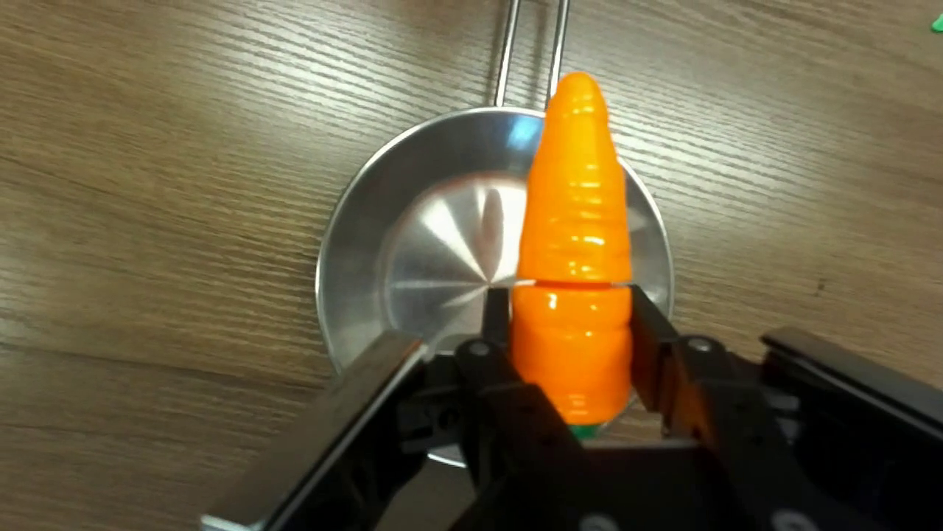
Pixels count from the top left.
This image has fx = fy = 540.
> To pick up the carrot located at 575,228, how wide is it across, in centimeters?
3.0 centimeters wide.
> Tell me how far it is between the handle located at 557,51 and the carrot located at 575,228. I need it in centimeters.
They're about 12.6 centimeters apart.
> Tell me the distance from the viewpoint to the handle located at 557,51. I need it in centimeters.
23.6 centimeters from the camera.
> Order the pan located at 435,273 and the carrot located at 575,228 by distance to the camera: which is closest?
The carrot sits closer.
